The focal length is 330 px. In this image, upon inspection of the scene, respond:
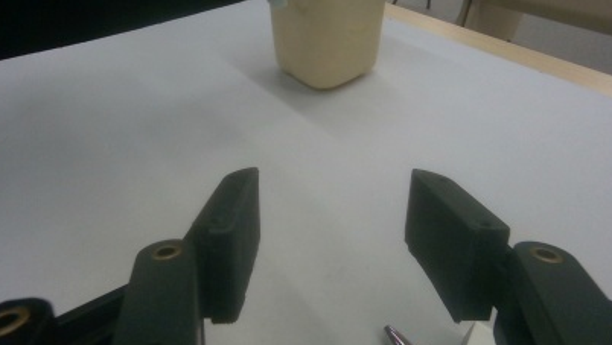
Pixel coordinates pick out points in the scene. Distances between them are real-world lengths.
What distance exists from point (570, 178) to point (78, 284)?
315 mm

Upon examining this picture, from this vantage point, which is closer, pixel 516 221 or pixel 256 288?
pixel 256 288

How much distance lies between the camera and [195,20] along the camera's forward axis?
1.481 ft

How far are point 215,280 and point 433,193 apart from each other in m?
0.056

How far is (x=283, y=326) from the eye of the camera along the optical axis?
0.162 metres

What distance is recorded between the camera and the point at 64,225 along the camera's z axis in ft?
0.681

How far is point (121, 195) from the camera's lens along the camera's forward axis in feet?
0.740

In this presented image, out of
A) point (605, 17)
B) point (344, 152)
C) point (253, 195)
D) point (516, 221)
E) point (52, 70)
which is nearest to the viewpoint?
point (253, 195)

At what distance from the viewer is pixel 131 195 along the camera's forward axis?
0.225m

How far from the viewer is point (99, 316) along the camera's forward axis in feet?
0.203

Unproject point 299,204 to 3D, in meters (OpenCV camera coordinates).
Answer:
(-0.004, 0.021, 0.217)

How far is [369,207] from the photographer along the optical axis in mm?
213

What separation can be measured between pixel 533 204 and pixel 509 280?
0.591 feet

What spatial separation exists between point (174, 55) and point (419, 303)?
356 mm

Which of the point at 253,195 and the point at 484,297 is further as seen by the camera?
the point at 253,195

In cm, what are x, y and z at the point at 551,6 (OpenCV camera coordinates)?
(97.7, -66.0, 130.7)

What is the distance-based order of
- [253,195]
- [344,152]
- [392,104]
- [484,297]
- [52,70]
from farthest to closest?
[52,70]
[392,104]
[344,152]
[253,195]
[484,297]

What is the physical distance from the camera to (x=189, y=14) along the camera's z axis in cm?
48.1

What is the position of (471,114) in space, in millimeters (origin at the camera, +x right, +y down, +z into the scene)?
(142, -50, 284)

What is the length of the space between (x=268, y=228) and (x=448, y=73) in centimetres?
25.1

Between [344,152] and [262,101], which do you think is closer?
[344,152]

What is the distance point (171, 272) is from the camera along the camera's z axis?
0.061 m

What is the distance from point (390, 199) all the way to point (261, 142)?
4.34 inches
